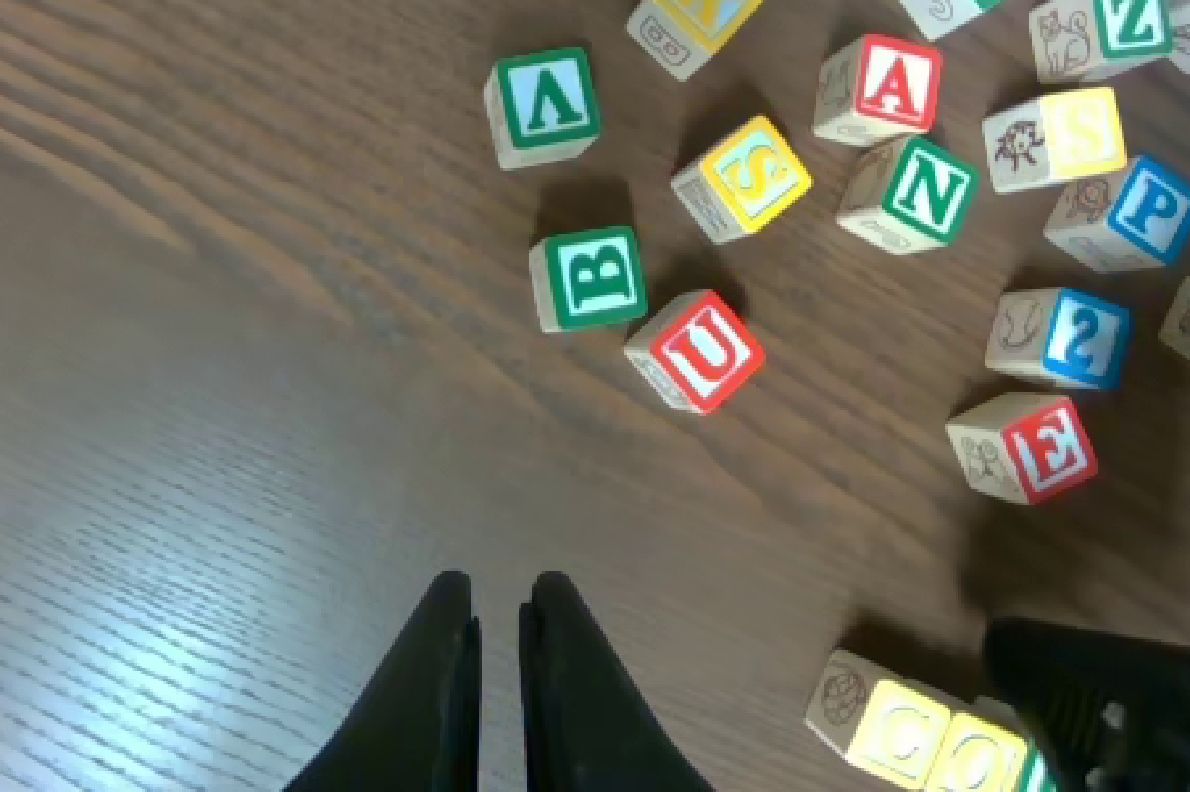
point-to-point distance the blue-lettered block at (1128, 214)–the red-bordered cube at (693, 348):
16.9 cm.
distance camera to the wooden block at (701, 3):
28.4 cm.
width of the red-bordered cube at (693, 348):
3.5 cm.
